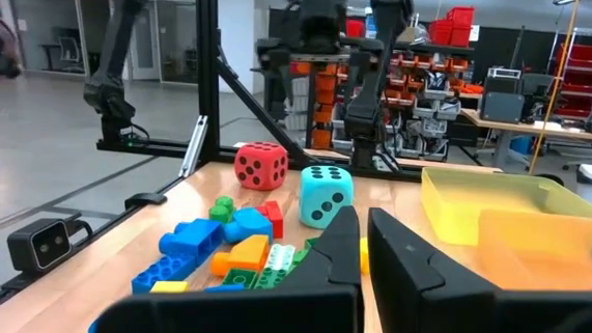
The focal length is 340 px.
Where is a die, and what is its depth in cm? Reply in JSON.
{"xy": [326, 189], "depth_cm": 51.0}
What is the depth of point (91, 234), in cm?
45.1
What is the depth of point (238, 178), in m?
0.658
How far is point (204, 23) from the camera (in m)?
0.696
